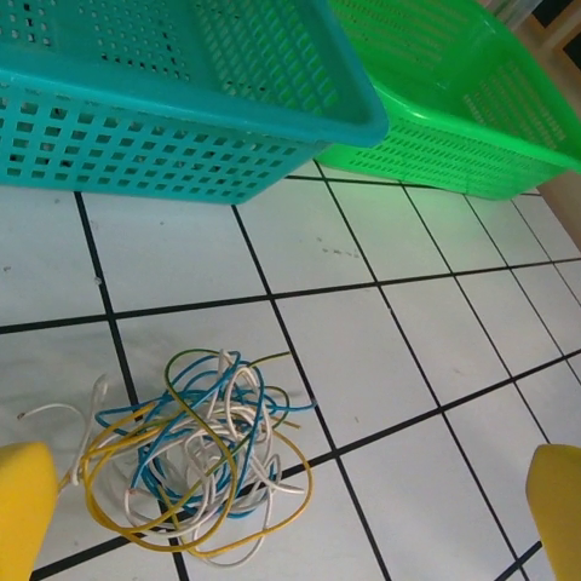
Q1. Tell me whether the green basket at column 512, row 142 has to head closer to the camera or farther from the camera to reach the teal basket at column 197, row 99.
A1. closer

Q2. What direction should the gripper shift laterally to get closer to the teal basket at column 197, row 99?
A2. left

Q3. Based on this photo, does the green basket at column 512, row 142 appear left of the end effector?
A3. no

